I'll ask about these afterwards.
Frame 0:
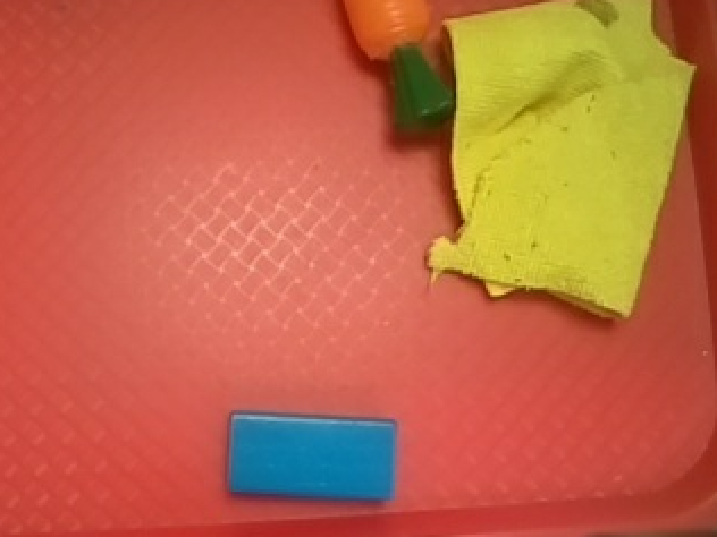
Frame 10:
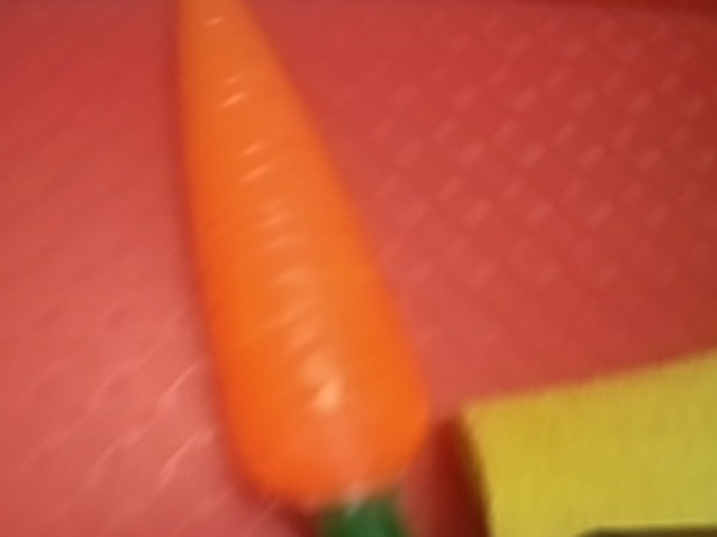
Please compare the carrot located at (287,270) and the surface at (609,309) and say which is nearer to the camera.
The carrot located at (287,270)
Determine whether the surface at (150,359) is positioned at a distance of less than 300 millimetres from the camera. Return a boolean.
True
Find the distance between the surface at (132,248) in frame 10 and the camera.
About 126 millimetres
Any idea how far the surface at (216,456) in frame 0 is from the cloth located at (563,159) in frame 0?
About 173 millimetres
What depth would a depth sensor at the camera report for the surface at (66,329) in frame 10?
About 119 millimetres
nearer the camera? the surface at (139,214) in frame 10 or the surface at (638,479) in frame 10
The surface at (638,479) in frame 10
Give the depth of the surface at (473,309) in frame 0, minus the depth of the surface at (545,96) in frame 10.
149 millimetres
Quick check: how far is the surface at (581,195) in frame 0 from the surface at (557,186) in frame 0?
About 10 millimetres
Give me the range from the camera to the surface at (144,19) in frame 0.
About 307 millimetres
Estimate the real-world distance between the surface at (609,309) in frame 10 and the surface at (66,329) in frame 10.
About 93 millimetres
